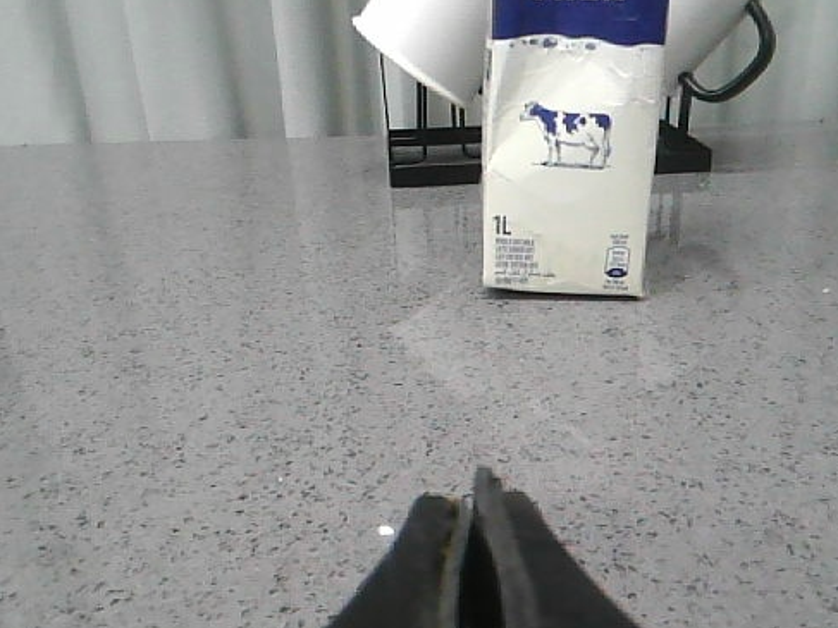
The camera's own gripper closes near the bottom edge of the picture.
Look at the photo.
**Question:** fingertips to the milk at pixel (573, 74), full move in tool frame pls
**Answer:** Shift 0.048 meters to the right, 0.058 meters up and 0.265 meters forward.

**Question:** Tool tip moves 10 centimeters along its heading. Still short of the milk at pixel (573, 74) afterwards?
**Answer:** yes

